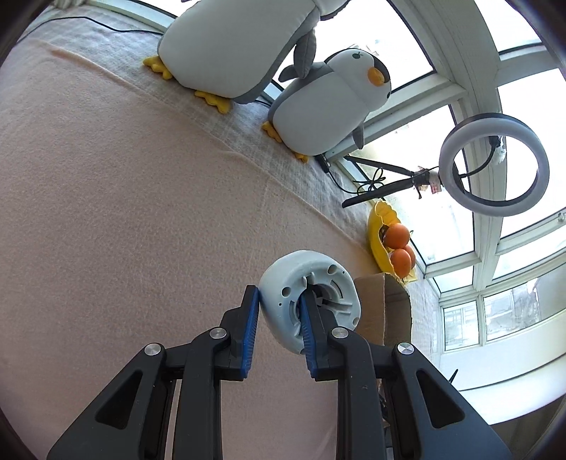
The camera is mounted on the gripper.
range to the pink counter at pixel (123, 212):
15 centimeters
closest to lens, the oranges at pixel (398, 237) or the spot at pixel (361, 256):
the spot at pixel (361, 256)
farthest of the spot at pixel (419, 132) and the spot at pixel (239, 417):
the spot at pixel (419, 132)
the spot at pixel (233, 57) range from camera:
19 centimeters
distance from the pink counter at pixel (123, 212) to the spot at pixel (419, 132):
54 centimeters
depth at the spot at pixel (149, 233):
16 centimeters
